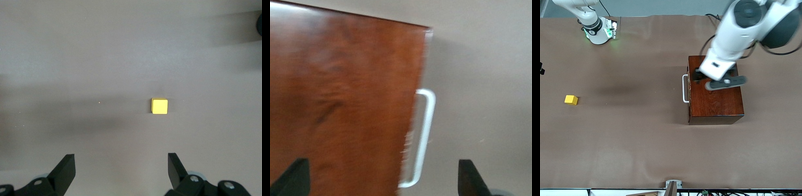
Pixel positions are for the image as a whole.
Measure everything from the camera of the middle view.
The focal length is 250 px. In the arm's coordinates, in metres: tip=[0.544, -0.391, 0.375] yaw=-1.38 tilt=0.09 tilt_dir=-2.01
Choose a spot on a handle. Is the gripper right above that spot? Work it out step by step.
Handle: at (422, 138)
Where the gripper would land: (382, 106)
Offset right in the picture ≈ 0.086 m
Offset up in the picture ≈ -0.135 m
Picture right, in the arm's axes = (cos(yaw), sin(yaw)) = (cos(-1.38), sin(-1.38)) = (0.190, -0.982)
Picture up, in the arm's axes = (-sin(yaw), cos(yaw)) = (0.982, 0.190)
Move = offset right × picture right + offset up × picture up = 0.086 × (0.190, -0.982) + (-0.135) × (0.982, 0.190) = (-0.116, -0.110) m
Target = tip + move = (0.544, -0.391) + (-0.116, -0.110) = (0.428, -0.501) m
Length of the move = √((-0.116)² + (-0.110)²) = 0.160 m
Lined up (within 0.02 m)? 0.160 ≥ 0.02, so no
